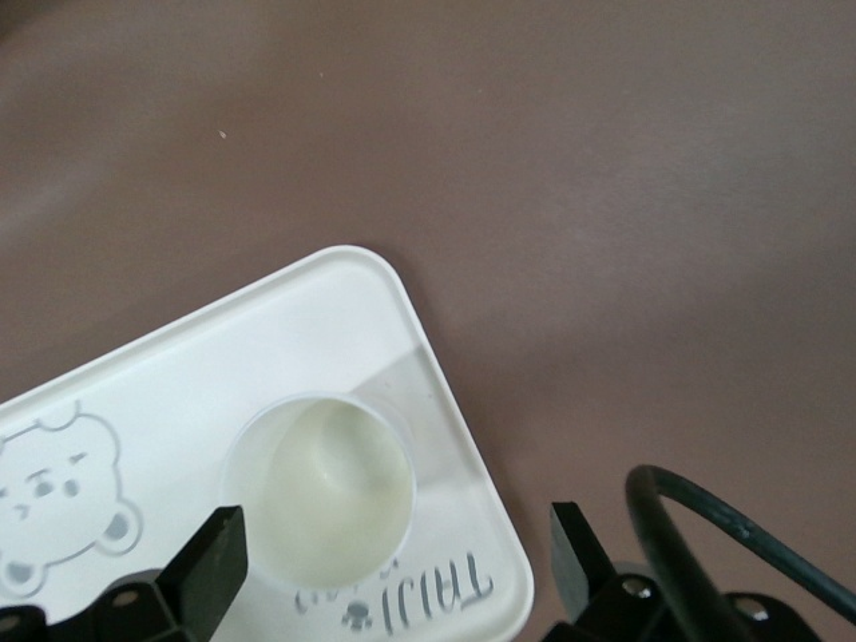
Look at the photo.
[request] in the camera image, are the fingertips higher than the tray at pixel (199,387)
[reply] No.
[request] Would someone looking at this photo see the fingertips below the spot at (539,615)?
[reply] No.
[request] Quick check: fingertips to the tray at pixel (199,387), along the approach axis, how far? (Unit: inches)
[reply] The axial distance from the jaws to the tray at pixel (199,387) is 5.0 in.
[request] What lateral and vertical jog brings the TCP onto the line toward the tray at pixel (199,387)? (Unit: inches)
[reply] Getting the TCP in line with the tray at pixel (199,387) takes 4.6 in left and 0.4 in up.
